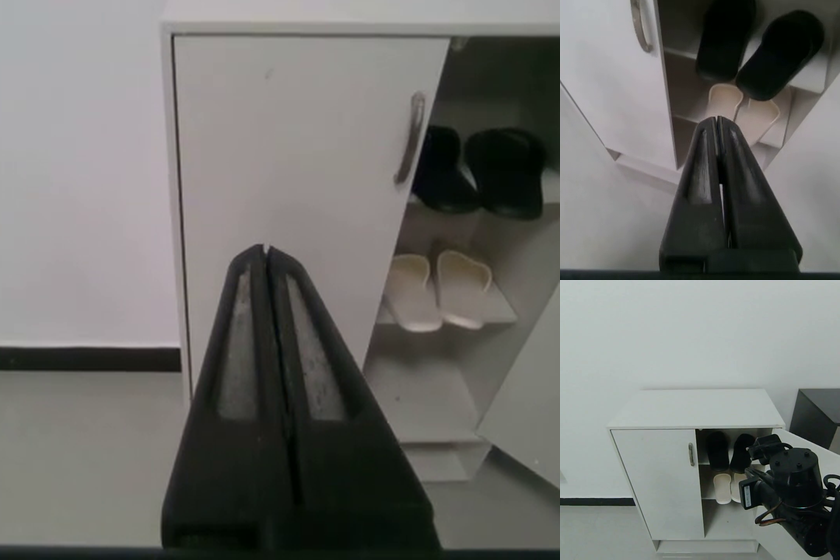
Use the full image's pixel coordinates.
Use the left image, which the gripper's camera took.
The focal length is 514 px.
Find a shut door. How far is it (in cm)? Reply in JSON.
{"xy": [296, 171], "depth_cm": 55.4}
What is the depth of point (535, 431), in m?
0.828
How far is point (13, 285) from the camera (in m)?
1.026
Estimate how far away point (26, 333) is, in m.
1.109
